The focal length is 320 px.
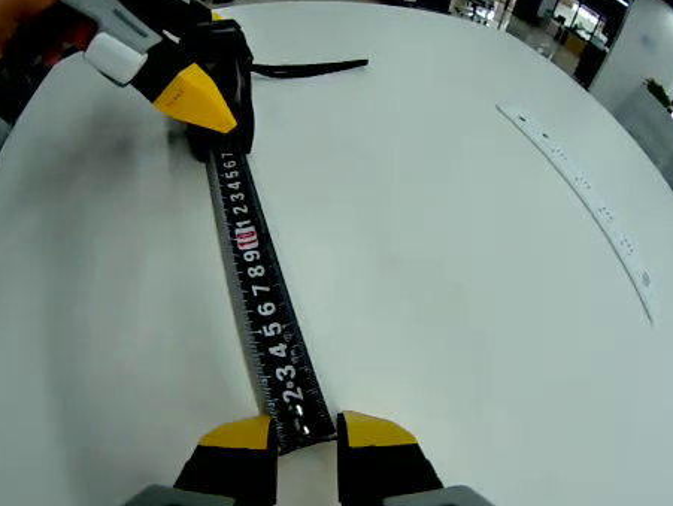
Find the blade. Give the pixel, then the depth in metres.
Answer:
[260,293], 0.138 metres

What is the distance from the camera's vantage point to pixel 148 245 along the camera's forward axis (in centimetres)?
15.4

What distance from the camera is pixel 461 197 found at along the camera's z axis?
0.209m

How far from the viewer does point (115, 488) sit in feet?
0.278

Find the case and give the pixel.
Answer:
[226, 66]

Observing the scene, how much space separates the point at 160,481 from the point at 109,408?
42 mm

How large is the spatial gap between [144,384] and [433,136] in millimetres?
266

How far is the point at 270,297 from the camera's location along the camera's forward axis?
13.8 cm

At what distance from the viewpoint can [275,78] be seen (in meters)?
0.267

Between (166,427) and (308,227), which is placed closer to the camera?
(166,427)

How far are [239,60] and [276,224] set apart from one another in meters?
0.104

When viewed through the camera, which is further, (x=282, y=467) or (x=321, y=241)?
(x=321, y=241)

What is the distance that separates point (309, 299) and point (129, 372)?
9.6 centimetres

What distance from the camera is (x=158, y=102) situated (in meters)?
0.134

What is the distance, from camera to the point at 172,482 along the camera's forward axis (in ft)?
0.310

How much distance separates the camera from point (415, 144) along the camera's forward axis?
0.235 m

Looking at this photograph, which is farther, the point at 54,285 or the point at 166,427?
the point at 54,285

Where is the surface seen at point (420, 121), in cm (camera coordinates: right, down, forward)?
(7.5, -11.6, 25.6)

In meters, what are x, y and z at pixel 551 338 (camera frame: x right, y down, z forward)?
(0.136, 0.051, 0.160)
